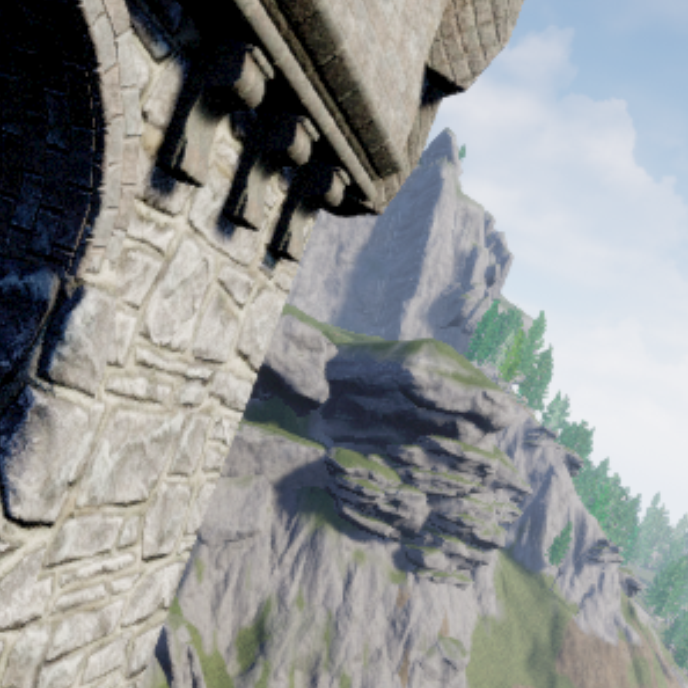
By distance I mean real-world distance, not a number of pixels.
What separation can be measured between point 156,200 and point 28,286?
0.98 metres

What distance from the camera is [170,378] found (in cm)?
552

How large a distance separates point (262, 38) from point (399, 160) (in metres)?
2.94

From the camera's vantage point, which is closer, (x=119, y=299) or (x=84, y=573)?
(x=119, y=299)

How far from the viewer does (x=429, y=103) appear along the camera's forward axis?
24.4 ft

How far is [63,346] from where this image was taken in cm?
402

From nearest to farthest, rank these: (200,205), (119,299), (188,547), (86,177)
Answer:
1. (86,177)
2. (119,299)
3. (200,205)
4. (188,547)

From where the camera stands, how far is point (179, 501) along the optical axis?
640 cm

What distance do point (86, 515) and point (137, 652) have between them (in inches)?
91.5

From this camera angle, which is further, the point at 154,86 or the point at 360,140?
the point at 360,140

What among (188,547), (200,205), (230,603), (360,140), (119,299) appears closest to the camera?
(119,299)

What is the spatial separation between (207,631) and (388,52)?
7437 centimetres

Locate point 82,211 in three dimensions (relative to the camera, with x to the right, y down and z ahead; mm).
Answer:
(-1484, -734, 4041)

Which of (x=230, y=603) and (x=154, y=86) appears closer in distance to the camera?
(x=154, y=86)

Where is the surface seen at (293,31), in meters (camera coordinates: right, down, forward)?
(-0.35, -1.95, 4.72)

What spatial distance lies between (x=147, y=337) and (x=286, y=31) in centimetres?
217

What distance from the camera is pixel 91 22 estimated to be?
137 inches

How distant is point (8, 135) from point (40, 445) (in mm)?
1783

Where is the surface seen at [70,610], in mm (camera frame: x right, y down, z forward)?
(-2055, 1986, 5243)

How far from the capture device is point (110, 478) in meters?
5.16

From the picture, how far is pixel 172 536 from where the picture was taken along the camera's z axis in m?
6.51

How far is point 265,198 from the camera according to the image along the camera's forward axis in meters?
6.03

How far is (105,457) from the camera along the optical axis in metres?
5.01
